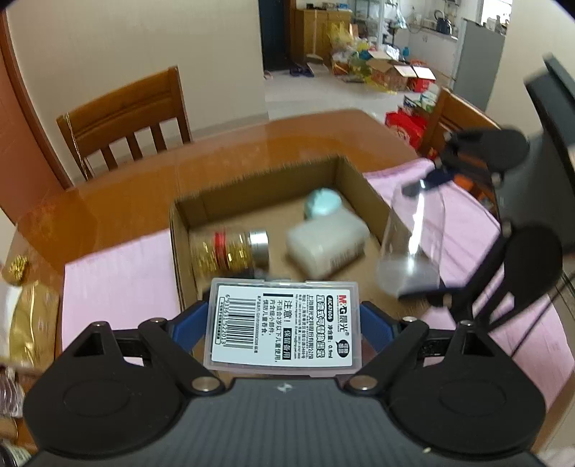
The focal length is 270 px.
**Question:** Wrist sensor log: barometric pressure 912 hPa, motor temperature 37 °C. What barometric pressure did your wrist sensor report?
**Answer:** The wrist sensor reported a barometric pressure of 912 hPa.

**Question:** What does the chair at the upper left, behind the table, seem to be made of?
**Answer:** Wood

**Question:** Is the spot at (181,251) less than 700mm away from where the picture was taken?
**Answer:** Yes

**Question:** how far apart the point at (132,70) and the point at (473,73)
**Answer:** 2442mm

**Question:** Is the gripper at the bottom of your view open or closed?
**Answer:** Closed around an object

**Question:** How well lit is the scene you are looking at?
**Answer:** The scene is fairly bright and evenly lit, so most objects are easy to see.

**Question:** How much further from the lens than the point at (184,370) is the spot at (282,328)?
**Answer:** 70mm

